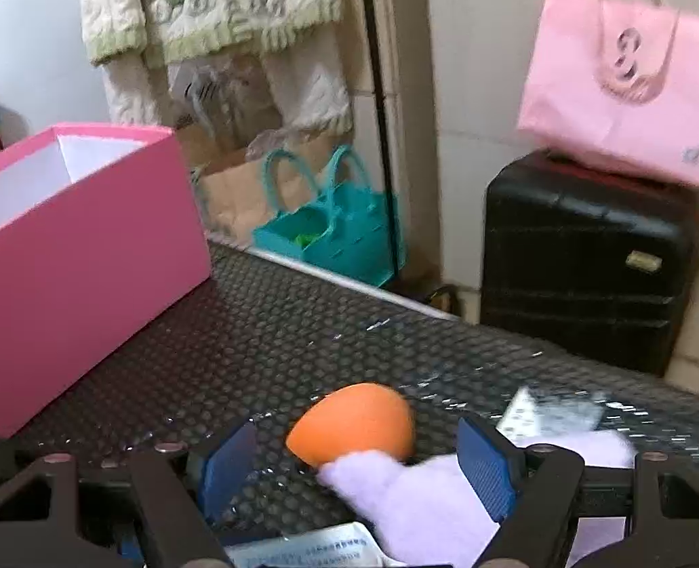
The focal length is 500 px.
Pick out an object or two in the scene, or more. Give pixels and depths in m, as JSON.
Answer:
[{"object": "purple plush", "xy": [421, 510], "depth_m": 0.151}]

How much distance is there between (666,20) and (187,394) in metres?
0.766

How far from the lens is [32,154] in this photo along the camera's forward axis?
384mm

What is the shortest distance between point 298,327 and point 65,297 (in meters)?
0.140

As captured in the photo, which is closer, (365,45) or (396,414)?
(396,414)

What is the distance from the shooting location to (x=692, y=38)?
1.757ft

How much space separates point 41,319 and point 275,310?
0.144 metres

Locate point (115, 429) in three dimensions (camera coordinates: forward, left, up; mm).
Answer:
(243, 125, -76)

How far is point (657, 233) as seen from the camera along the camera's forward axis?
0.610 m

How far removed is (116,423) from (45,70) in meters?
1.420

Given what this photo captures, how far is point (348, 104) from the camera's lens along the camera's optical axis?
48.49 inches

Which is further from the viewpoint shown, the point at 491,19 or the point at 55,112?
the point at 55,112

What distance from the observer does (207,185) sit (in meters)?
1.146

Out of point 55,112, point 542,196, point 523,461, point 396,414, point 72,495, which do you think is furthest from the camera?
point 55,112

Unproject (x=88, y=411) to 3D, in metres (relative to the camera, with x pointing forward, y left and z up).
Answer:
(0.255, 0.149, -0.071)

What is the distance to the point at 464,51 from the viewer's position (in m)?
0.863

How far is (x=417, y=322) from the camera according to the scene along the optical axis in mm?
284

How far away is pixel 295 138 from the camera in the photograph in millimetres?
1199
